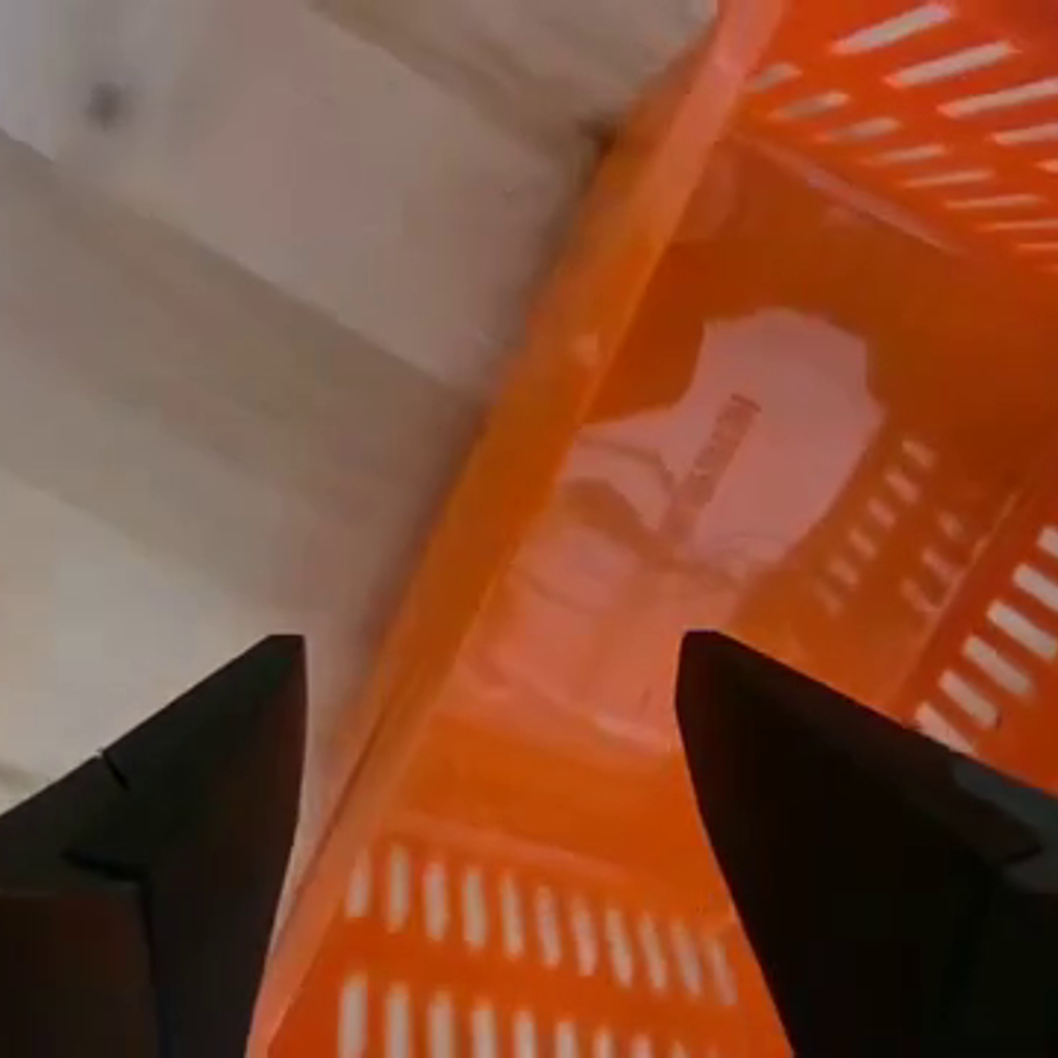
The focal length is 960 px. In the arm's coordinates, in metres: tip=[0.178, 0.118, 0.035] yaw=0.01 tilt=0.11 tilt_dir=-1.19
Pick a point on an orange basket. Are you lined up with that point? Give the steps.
Orange basket: at (903, 442)
Going straight down, the gripper lands at: (477, 481)
Error right in the image ≈ 0.083 m
Error up in the image ≈ -0.002 m
Image right, in the arm's axes = (cos(yaw), sin(yaw)) = (cos(0.01), sin(0.01)) = (1.000, 0.010)
Image up, in the arm's axes = (-sin(yaw), cos(yaw)) = (-0.010, 1.000)
Move = error right · image right + error up · image up = 0.083 · (1.000, 0.010) + (-0.002) · (-0.010, 1.000) = (0.083, -0.001) m
Target = tip + move = (0.178, 0.118) + (0.083, -0.001) = (0.261, 0.117) m
Length of the move = √(0.083² + (-0.001)²) = 0.083 m
Lined up (within 0.02 m)? 0.083 ≥ 0.02, so no
